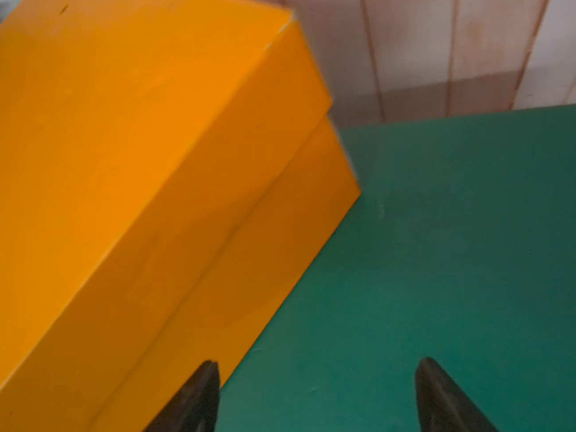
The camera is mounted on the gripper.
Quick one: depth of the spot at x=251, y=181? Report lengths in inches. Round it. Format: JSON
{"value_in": 5}

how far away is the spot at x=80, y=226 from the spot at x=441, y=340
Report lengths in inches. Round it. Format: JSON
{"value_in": 7}

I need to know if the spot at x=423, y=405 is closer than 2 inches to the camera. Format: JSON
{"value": false}

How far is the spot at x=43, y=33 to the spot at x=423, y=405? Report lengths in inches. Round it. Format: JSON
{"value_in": 11}

